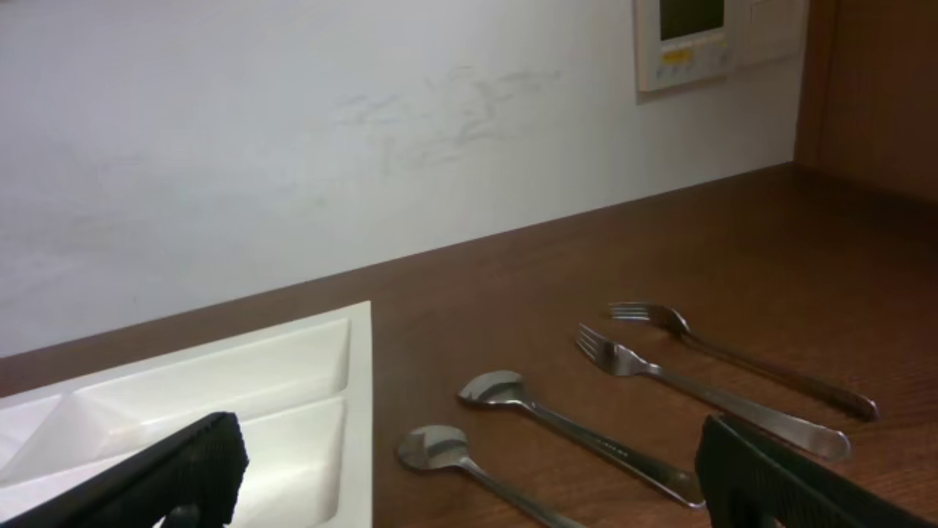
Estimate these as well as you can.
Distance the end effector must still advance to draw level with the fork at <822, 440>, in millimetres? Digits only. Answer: 137
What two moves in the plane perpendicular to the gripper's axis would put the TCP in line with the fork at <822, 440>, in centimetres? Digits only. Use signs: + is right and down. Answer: (20.9, 13.8)
